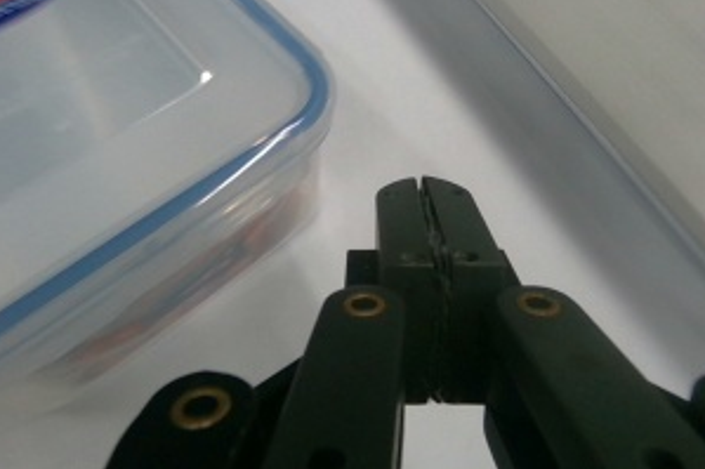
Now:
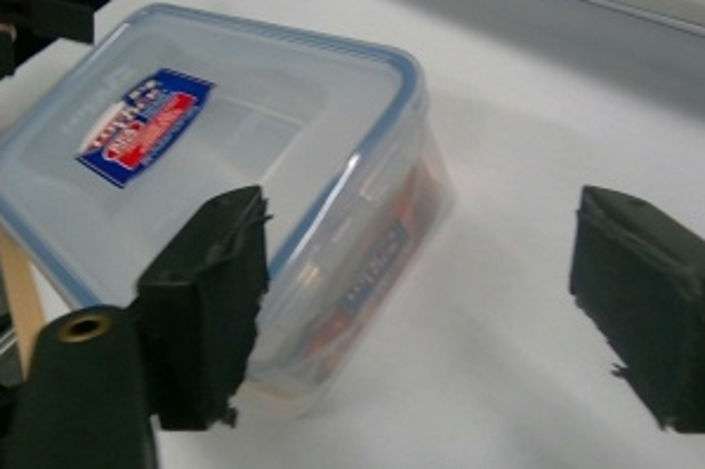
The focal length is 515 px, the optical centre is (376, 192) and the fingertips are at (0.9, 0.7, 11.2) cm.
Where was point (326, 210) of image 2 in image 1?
[161, 231]
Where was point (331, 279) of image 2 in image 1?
[135, 300]
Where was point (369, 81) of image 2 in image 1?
[273, 75]
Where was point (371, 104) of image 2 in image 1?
[265, 108]
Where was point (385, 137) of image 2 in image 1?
[262, 165]
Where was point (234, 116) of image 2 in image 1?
[82, 38]
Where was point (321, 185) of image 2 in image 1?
[168, 189]
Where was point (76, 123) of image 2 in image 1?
out of view
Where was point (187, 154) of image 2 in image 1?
out of view
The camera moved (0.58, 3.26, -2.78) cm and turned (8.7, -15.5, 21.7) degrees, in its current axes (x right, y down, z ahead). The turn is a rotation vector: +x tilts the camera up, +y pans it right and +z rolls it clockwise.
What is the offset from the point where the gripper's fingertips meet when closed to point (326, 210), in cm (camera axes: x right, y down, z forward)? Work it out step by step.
In image 1: (161, 231)
Lens distortion: small
With the camera's turn undone = (161, 231) rotated by (-8.7, 15.5, -21.7) degrees = (347, 354)
Disparity in y = 354 − 210 = 144 px
Pixels from centre = 354 − 192 = 162 px
Depth = (focal length × move down − pixels from centre × move ahead) ÷ disparity = (515 × 3.26 − 162 × (-2.78)) ÷ 144 = (1678.9 − (-450.36)) ÷ 144 = 2129.26 ÷ 144 = 14.8 cm
Right of the camera = (x − centre x) × depth ÷ focal length = (326 − 376) × 14.8 ÷ 515 = -1.4 cm
Down from the camera = (y − centre y) × depth ÷ focal length = (210 − 192) × 14.8 ÷ 515 = 0.5 cm
From the fingertips = (right, down, depth) − fingertips = (-1.4, 0.5, 14.8) − (0.9, 0.7, 11.2) = (-2.3, -0.2, 3.6) cm
Between the fingers? no
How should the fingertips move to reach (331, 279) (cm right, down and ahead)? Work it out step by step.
In image 1: (135, 300)
Lens distortion: small
With the camera's turn undone = (135, 300) rotated by (-8.7, 15.5, -21.7) degrees = (347, 428)
Disparity in y = 428 − 279 = 149 px
Pixels from centre = 428 − 192 = 236 px
Depth = (focal length × move down − pixels from centre × move ahead) ÷ disparity = (515 × 3.26 − 236 × (-2.78)) ÷ 149 = (1678.9 − (-656.08)) ÷ 149 = 2334.98 ÷ 149 = 15.7 cm
Right of the camera = (x − centre x) × depth ÷ focal length = (331 − 376) × 15.7 ÷ 515 = -1.4 cm
Down from the camera = (y − centre y) × depth ÷ focal length = (279 − 192) × 15.7 ÷ 515 = 2.7 cm
From the fingertips = (right, down, depth) − fingertips = (-1.4, 2.7, 15.7) − (0.9, 0.7, 11.2) = (-2.3, 2.0, 4.5) cm
Between the fingers? no
